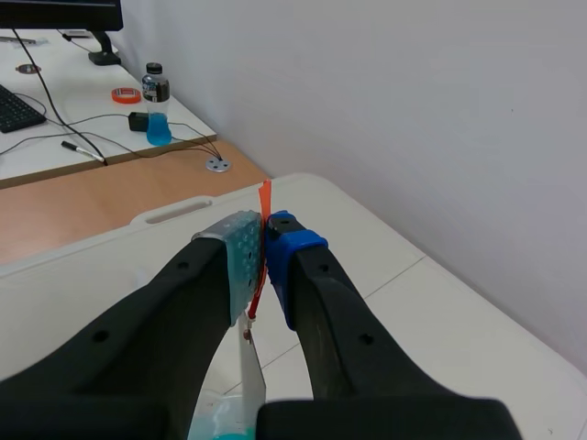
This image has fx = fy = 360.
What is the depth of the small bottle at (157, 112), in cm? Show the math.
Real size ≈ 22.7 cm
Edge pixels: (153, 62), (161, 145)
Size in pixels = √((161 − 153)² + (145 − 62)²) = 83 px
Depth = focal length × real size / size in pixels = 360 × 22.7 / 83 = 98.5 cm
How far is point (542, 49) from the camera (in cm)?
47.9
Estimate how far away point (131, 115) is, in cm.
104.6
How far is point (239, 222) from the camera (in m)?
0.115
